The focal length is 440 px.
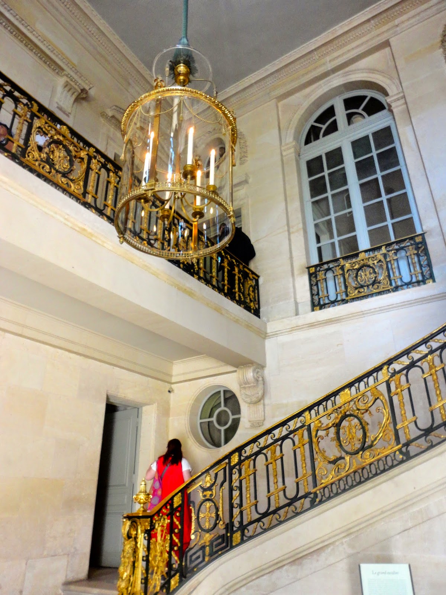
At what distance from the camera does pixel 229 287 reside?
19.1ft

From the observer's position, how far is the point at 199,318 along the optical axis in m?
4.74

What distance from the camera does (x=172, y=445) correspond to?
192 inches

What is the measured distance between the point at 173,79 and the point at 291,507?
14.5 feet

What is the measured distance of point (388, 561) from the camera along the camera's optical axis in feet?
9.79

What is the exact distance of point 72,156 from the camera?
12.9ft

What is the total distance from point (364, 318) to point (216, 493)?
8.82ft

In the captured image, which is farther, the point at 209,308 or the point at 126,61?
the point at 126,61

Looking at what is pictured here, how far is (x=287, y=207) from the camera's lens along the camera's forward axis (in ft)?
22.8

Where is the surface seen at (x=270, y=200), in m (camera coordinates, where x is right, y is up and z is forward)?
(0.78, 1.57, 7.07)

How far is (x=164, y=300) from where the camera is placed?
14.1 feet

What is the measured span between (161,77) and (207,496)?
3.18 metres

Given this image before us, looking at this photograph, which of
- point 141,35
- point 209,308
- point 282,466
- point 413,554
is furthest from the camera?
point 141,35

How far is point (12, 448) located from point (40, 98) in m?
4.71

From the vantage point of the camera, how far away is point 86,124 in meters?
6.85

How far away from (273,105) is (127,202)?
6298 millimetres

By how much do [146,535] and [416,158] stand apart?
18.3ft

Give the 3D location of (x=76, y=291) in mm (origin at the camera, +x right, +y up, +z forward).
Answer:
(-1253, 49, 3721)

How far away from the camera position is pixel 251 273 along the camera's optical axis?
21.0ft

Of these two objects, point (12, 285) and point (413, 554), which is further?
point (12, 285)

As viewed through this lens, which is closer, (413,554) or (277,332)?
(413,554)

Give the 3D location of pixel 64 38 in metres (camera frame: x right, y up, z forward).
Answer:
(-2.47, 4.03, 6.79)

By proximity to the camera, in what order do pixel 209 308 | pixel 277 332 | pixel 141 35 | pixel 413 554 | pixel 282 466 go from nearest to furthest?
pixel 413 554 → pixel 282 466 → pixel 209 308 → pixel 277 332 → pixel 141 35
